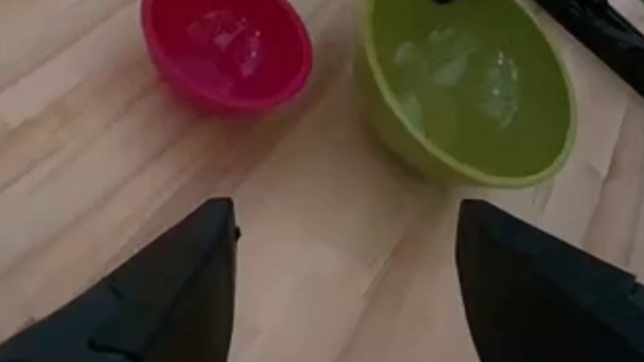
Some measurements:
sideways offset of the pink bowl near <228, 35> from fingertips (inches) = 2.5 to the left
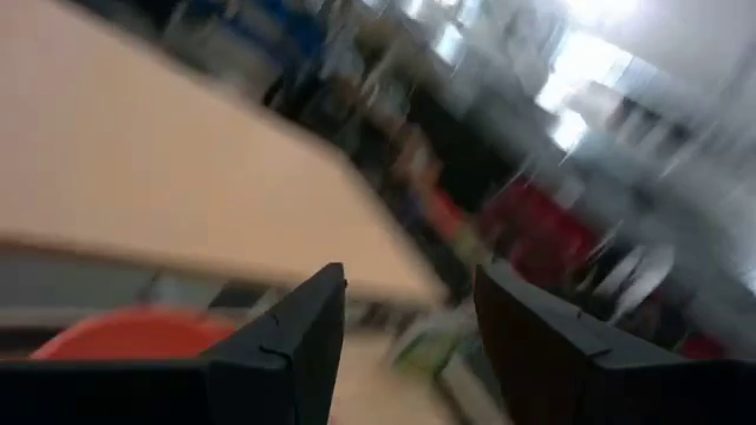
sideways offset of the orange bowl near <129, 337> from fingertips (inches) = 8.6 to the left
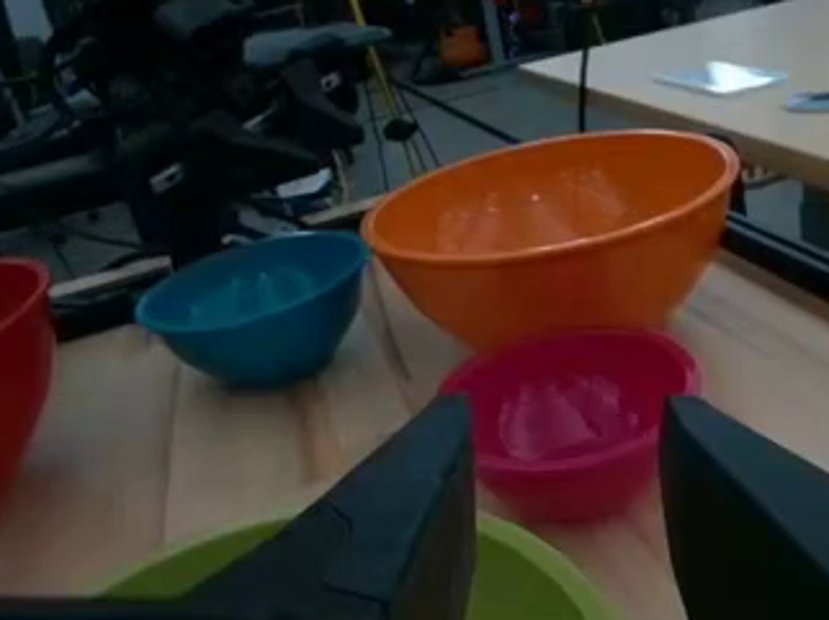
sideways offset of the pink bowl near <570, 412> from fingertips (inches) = 1.2 to the right
